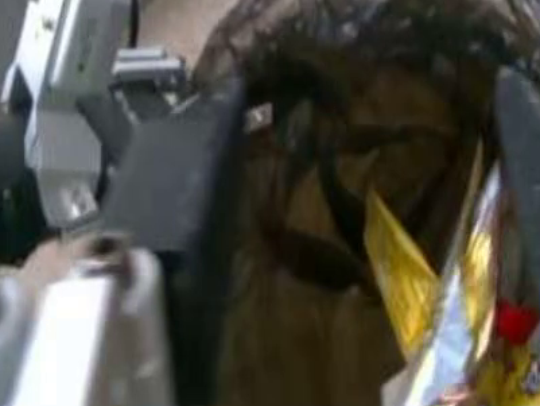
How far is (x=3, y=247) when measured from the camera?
1.228 ft

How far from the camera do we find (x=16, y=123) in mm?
385

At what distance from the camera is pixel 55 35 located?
0.37m

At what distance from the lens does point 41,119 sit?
0.38 meters
